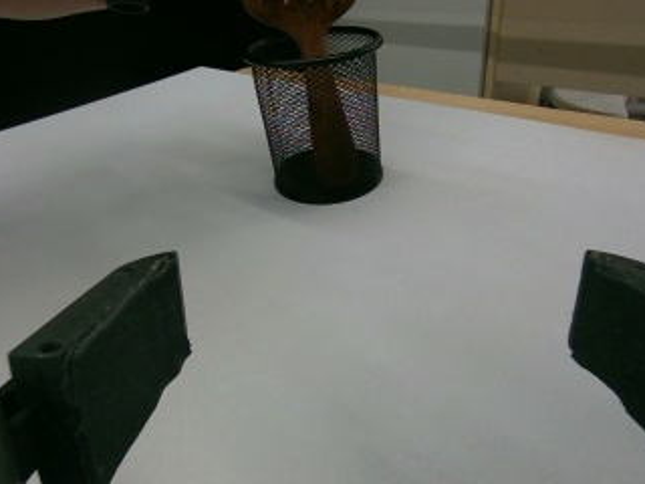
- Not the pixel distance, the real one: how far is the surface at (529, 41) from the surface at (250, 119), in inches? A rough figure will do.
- 46 in
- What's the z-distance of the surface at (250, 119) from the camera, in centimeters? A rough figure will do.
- 46 cm
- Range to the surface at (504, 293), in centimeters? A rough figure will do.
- 22 cm
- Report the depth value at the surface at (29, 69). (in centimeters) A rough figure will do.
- 87 cm
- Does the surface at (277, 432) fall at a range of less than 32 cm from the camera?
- yes
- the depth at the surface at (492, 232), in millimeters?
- 258 mm
